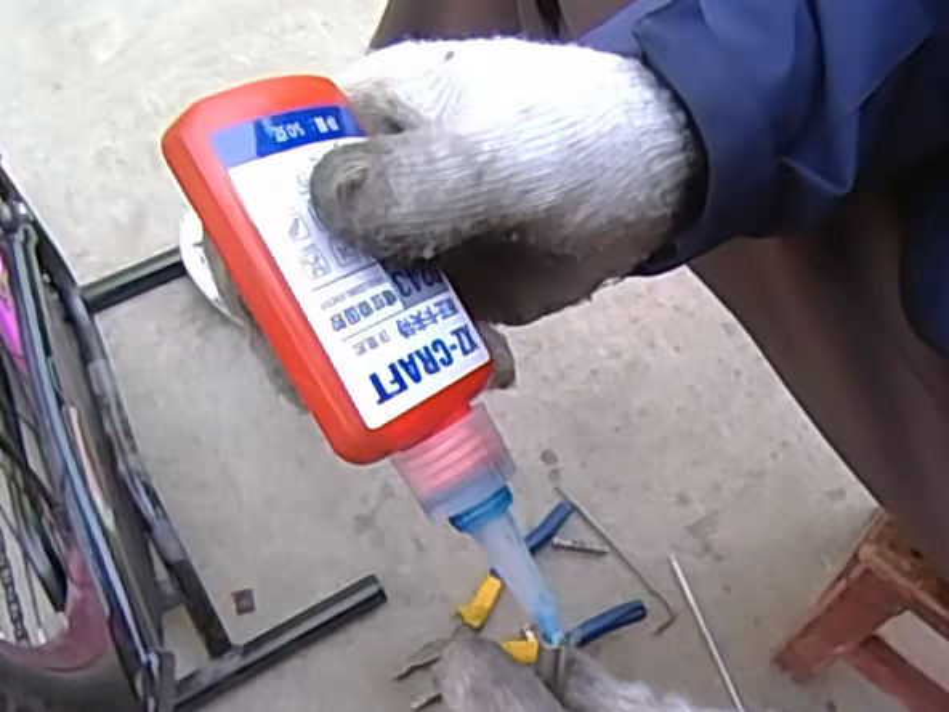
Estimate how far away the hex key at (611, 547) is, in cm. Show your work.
Opposite edges: (560, 485), (663, 632)
True span ≈ 14.9 cm
Apparent span = √((663 - 560)² + (632 - 485)²) = 179 px
Focal length ≈ 990 px
Depth = focal length · true span / apparent span = 990 · 14.9 / 179 = 82.4 cm
